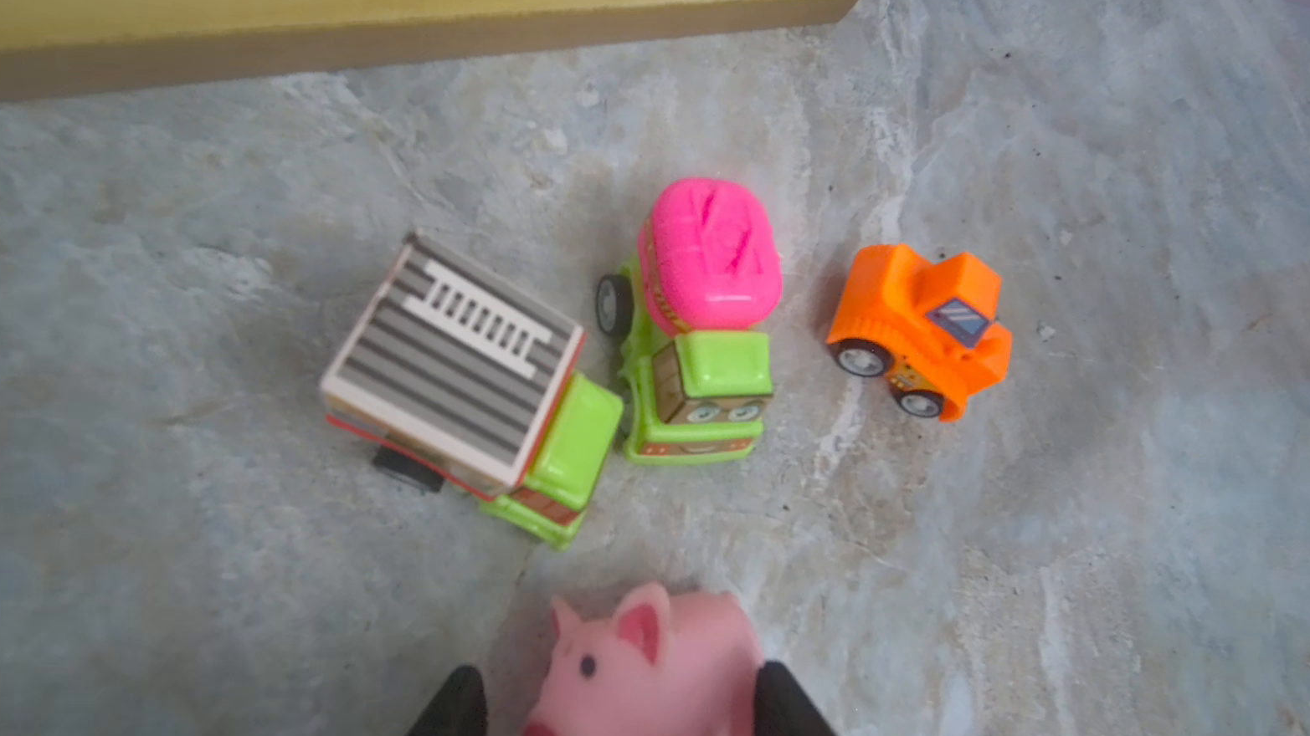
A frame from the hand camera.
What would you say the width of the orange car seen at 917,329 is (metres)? 0.044 metres
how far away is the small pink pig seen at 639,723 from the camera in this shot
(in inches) 3.5 inches
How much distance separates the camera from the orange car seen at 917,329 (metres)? 0.137 metres
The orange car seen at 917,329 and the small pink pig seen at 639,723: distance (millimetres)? 105 millimetres
